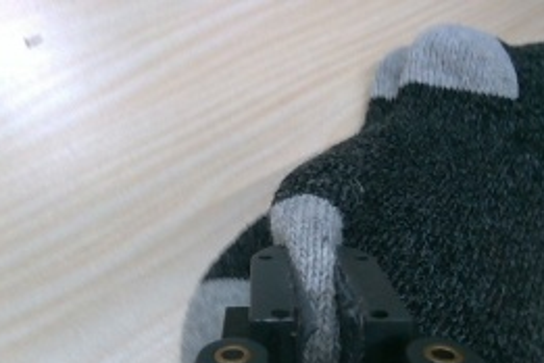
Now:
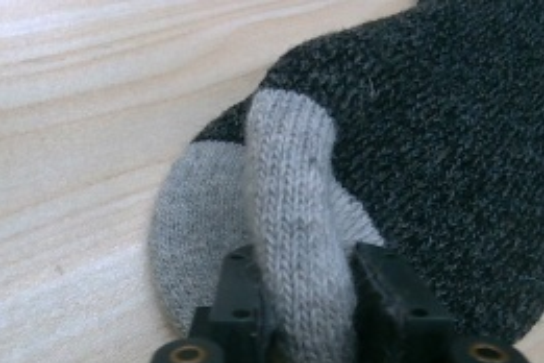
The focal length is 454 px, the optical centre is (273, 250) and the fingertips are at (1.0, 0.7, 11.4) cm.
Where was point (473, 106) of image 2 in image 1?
[427, 199]
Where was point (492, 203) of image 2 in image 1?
[467, 265]
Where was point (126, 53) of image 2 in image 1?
[145, 226]
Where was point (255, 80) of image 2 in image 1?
[245, 218]
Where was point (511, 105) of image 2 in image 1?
[460, 190]
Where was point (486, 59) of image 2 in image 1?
[430, 159]
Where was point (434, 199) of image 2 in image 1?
[419, 273]
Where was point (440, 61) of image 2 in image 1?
[395, 167]
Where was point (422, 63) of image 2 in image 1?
[382, 171]
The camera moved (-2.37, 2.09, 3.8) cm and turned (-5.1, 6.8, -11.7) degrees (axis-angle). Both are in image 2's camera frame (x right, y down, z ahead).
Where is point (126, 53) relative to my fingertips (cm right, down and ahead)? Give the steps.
Match in image 1: (145, 226)
Lens distortion: small
Corrected for the turn = (145, 226) rotated by (5.1, -6.8, 11.7) degrees = (95, 151)
Shift in y = 151 - 53 = 98 px
Pixels from centre = 151 - 250 = -99 px
Depth = (focal length * move down - pixels from centre * move ahead) / shift = (454 * 2.09 - (-99) * 3.8) / 98 = (948.86 - (-376.2)) / 98 = 1325.06 / 98 = 13.5 cm
Right of the camera = (x - centre x) * depth / focal length = (126 - 273) * 13.5 / 454 = -4.4 cm
Down from the camera = (y - centre y) * depth / focal length = (53 - 250) * 13.5 / 454 = -5.9 cm
Offset = (right, down, depth) - fingertips = (-4.4, -5.9, 13.5) - (1.0, 0.7, 11.4) = (-5.4, -6.6, 2.1) cm
Between the fingers? no
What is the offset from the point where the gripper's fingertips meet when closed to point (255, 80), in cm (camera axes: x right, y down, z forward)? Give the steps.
Match in image 1: (245, 218)
Lens distortion: small
Corrected for the turn = (245, 218) rotated by (5.1, -6.8, 11.7) degrees = (201, 166)
Shift in y = 166 - 80 = 86 px
Pixels from centre = 166 - 250 = -84 px
Depth = (focal length * move down - pixels from centre * move ahead) / shift = (454 * 2.09 - (-84) * 3.8) / 86 = (948.86 - (-319.2)) / 86 = 1268.06 / 86 = 14.7 cm
Right of the camera = (x - centre x) * depth / focal length = (255 - 273) * 14.7 / 454 = -0.6 cm
Down from the camera = (y - centre y) * depth / focal length = (80 - 250) * 14.7 / 454 = -5.5 cm
Offset = (right, down, depth) - fingertips = (-0.6, -5.5, 14.7) - (1.0, 0.7, 11.4) = (-1.6, -6.2, 3.3) cm
Between the fingers? no
